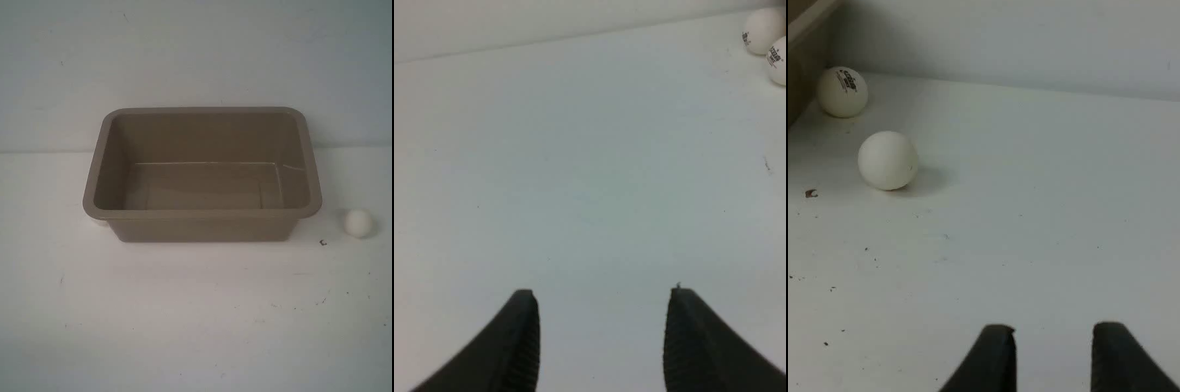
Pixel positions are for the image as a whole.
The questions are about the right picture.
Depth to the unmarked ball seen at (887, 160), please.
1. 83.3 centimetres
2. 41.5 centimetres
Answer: 2
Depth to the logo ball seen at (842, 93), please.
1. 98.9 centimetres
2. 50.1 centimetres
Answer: 2
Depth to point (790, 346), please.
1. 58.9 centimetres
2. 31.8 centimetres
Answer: 2
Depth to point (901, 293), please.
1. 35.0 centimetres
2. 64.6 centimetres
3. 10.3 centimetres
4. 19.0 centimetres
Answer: 1
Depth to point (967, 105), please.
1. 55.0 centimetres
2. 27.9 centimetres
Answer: 1
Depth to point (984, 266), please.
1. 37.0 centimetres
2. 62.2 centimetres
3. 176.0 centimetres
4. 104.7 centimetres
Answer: 1
